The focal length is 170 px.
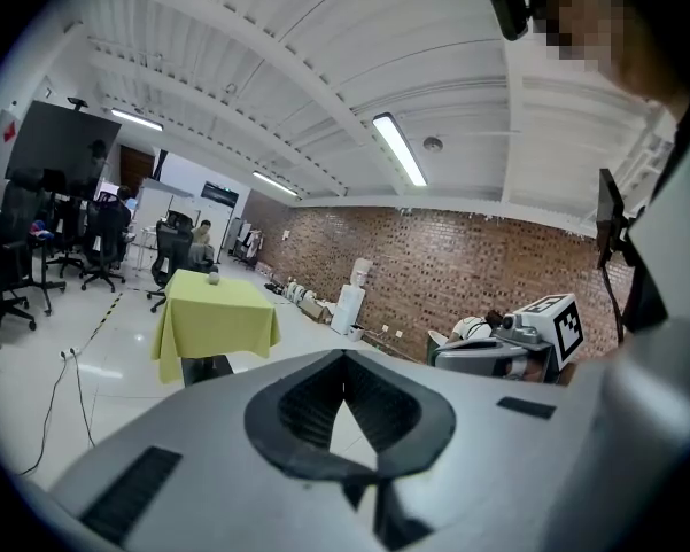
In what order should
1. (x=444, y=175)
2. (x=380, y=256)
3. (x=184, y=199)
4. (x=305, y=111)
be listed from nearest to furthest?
(x=305, y=111) < (x=444, y=175) < (x=380, y=256) < (x=184, y=199)

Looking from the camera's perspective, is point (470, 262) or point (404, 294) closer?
point (470, 262)

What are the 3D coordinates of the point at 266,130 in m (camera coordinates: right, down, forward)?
(-1.294, -2.434, 2.191)

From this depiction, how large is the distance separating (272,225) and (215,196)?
13.738ft

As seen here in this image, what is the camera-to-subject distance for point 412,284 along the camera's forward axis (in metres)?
2.637

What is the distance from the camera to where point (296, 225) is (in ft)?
15.826

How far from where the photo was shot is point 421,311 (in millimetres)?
2488

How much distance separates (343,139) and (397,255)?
6.687ft

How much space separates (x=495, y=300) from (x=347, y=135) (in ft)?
10.079

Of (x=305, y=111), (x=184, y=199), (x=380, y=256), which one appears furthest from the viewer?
(x=184, y=199)

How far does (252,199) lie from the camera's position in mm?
7995

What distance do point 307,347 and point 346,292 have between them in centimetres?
117.9

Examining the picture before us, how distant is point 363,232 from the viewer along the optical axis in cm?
337.0

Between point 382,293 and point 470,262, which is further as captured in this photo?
point 382,293

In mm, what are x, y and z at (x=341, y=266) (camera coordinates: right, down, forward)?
(-71, -191, 3574)

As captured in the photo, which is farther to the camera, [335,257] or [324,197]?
[324,197]

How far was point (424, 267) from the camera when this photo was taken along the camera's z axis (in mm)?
2560

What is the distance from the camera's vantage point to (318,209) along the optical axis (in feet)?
14.292

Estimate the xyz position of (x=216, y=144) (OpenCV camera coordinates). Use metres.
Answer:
(-2.876, -2.950, 2.708)

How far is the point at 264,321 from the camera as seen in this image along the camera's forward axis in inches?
40.60

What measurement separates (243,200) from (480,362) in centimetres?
1005.3

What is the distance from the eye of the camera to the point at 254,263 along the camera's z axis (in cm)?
572.4

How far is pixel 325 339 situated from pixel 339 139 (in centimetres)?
308.7
